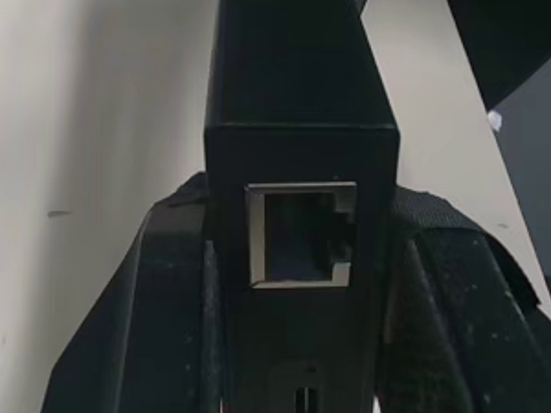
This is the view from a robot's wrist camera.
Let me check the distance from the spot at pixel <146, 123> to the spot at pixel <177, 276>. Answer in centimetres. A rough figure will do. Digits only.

19

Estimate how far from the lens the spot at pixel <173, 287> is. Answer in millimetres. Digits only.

71

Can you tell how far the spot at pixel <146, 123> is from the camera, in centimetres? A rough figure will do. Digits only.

25

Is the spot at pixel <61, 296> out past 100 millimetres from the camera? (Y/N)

Y.

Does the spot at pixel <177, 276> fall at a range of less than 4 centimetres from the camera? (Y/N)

N.

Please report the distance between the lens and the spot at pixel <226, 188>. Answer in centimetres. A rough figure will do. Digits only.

8

